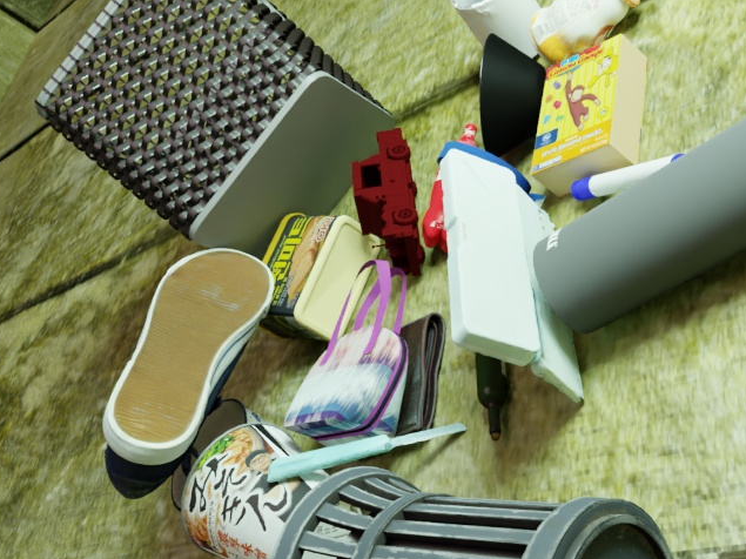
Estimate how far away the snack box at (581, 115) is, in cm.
97.4
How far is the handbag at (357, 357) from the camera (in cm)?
97.1
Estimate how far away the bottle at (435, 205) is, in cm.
107.0
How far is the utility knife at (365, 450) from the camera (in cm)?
89.6
